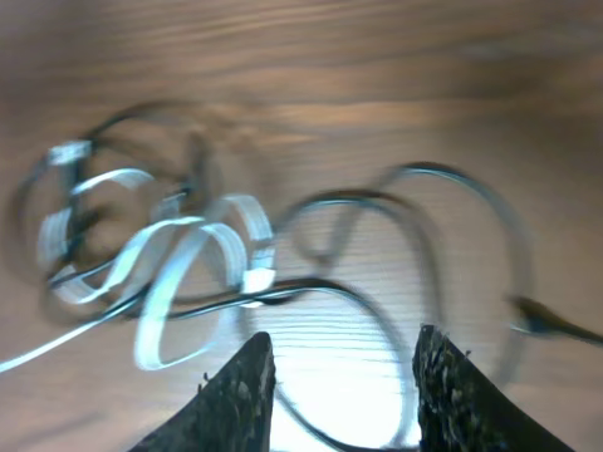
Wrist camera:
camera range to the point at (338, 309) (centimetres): 26.3
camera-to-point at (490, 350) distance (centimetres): 24.1
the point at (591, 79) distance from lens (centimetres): 22.7
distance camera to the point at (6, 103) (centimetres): 31.9
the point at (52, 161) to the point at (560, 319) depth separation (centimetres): 7.9
